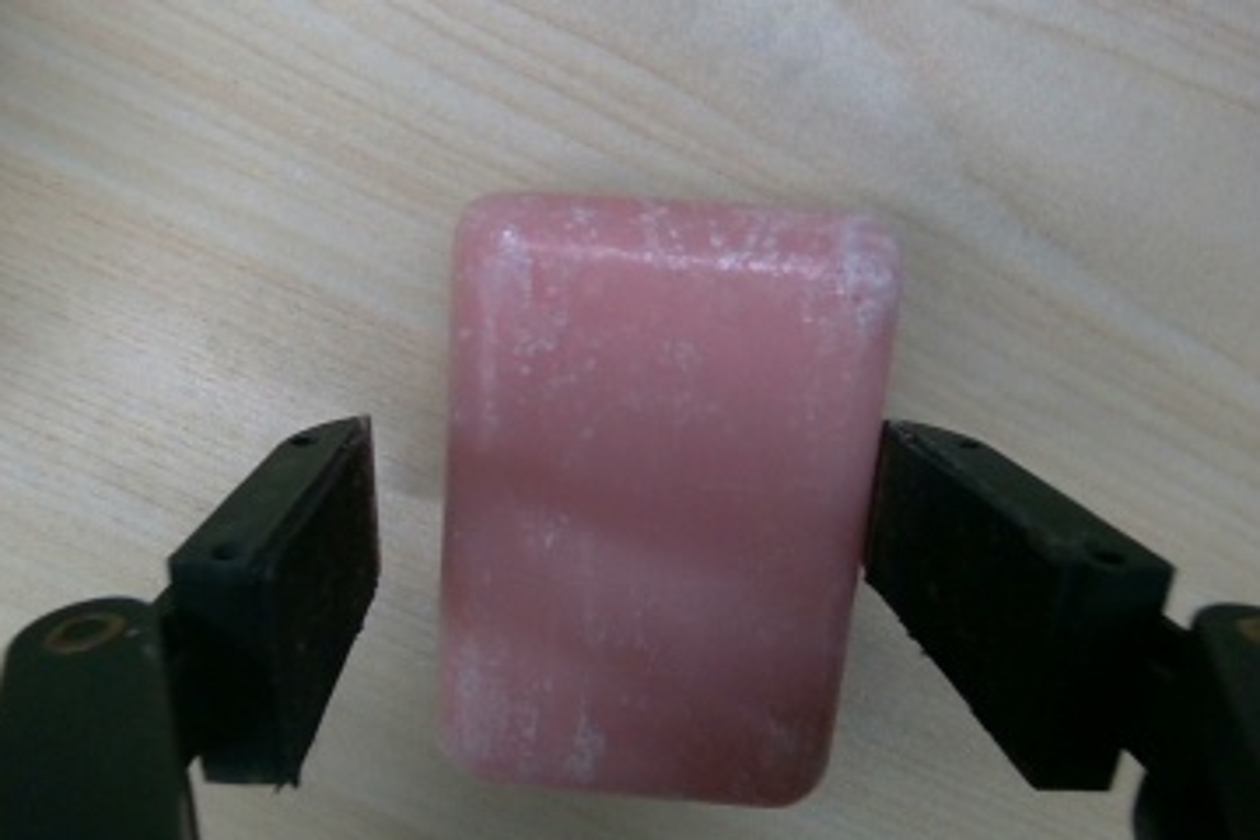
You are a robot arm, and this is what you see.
Does the pink soap bar stretch wider than 3 centimetres? Write 1 for yes and 0 for no.
1
Quick one: depth of the pink soap bar? A rough figure will do. Write numbers in words.
Eight centimetres.
Tell me the actual length of the pink soap bar. A rough figure will do. Write numbers in words.
Seven centimetres.
